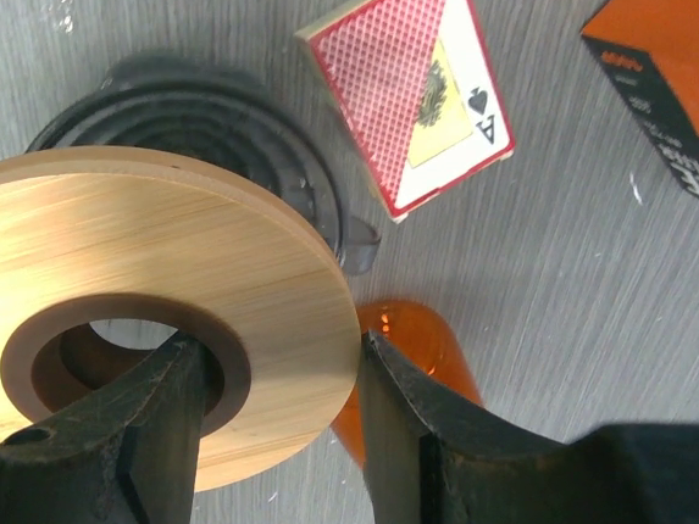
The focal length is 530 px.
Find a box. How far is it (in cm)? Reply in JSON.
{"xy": [395, 46], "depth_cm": 20.8}
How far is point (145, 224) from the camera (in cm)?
10.8
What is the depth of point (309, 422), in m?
0.158
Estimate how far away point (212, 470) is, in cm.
16.7
